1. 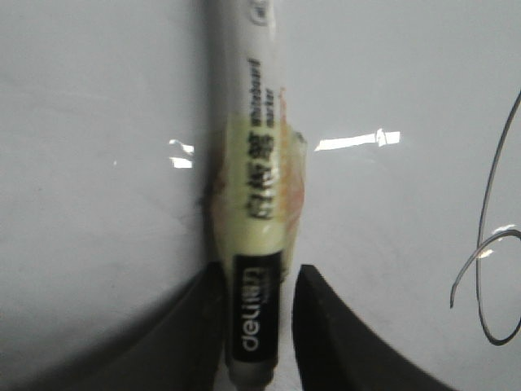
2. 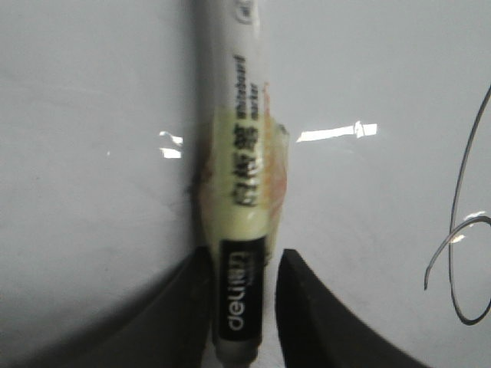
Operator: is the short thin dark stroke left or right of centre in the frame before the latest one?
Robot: right
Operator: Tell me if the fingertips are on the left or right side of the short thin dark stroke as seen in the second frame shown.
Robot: left
